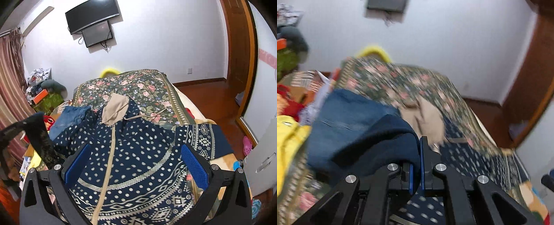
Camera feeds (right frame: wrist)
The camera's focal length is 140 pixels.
Question: Which sits closer to the camera, pixel x=438, y=105 or pixel x=332, y=51, in this frame? Format: JSON
Answer: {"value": "pixel x=438, y=105"}

Question: From where the camera sits, does pixel x=350, y=4 lie nearer than pixel x=527, y=65? Format: JSON
Answer: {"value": true}

Question: What's the depth of pixel x=364, y=30 in this frame, in centimeters? Format: JSON
Answer: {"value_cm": 113.2}

Question: So is pixel x=523, y=138 further from the camera than 50 cm, would you say? Format: JSON
Answer: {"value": true}

Question: Give the 3D distance separating pixel x=491, y=78 and pixel x=523, y=138. (Unit: centimeters) Format: JSON
Answer: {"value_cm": 108.2}

Question: What is the distance between pixel x=332, y=51 and pixel x=527, y=65, measured point to point, in centimeters? Format: JSON
Answer: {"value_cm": 264.4}

Question: i need the depth for pixel x=491, y=78
(Unit: centimeters) Format: JSON
Answer: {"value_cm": 176.0}

